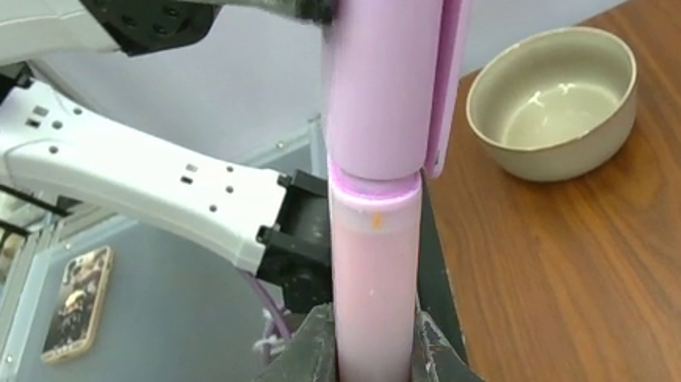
> answer left or right: which way must the beige bowl at pixel 551,105 move to be horizontally centred in the image?
left
> Is the beige bowl at pixel 551,105 too wide for the fingers, given they open to 9 cm?
yes
